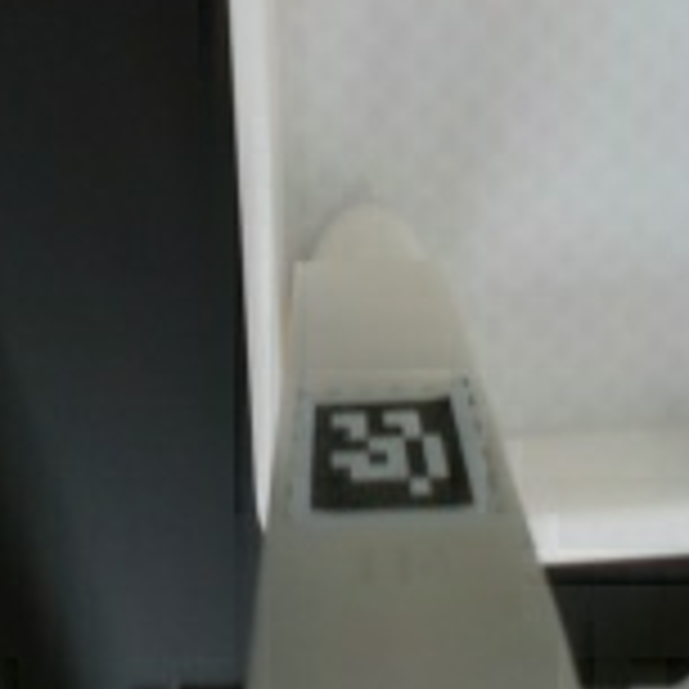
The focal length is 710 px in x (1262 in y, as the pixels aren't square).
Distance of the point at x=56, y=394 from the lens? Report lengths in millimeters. Approximately 181 millimeters.
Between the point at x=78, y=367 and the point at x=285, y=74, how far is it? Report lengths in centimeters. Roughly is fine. Around 7 centimeters.
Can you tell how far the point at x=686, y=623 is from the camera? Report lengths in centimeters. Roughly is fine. Estimated at 19 centimeters.
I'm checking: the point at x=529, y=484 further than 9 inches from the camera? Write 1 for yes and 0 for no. 0
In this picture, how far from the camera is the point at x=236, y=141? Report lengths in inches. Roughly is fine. Estimated at 7 inches.
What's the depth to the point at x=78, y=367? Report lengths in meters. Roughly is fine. Roughly 0.18 meters.
